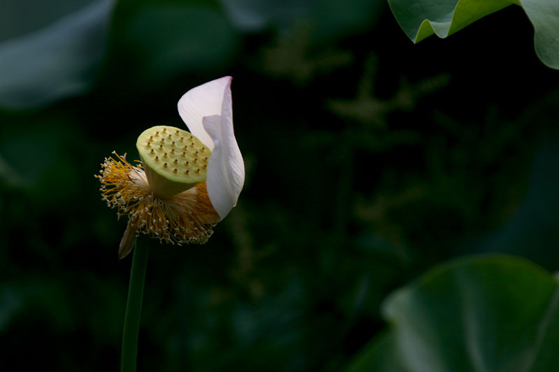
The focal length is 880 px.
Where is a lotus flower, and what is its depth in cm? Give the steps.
Location: (179, 173)
Edges: (119, 255), (230, 77)
Size in the image = sqrt((230 - 119)**2 + (255 - 77)**2) = 210 px
True size ~ 12.7 cm
Distance = focal length * true size / size in the image = 880 * 12.7 / 210 = 53.2 cm
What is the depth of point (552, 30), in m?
0.542
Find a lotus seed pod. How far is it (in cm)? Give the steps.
Location: (172, 160)
Edges: (143, 132), (197, 183)
Size in the image = sqrt((197 - 143)**2 + (183 - 132)**2) = 74 px
True size ~ 4.4 cm
Distance = focal length * true size / size in the image = 880 * 4.4 / 74 = 52.3 cm
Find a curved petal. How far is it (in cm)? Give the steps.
Location: (223, 160)
Edges: (225, 216), (229, 80)
Size in the image = sqrt((229 - 225)**2 + (216 - 80)**2) = 136 px
True size ~ 7.5 cm
Distance = focal length * true size / size in the image = 880 * 7.5 / 136 = 48.5 cm
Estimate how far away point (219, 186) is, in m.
0.490
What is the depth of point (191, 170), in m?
0.521
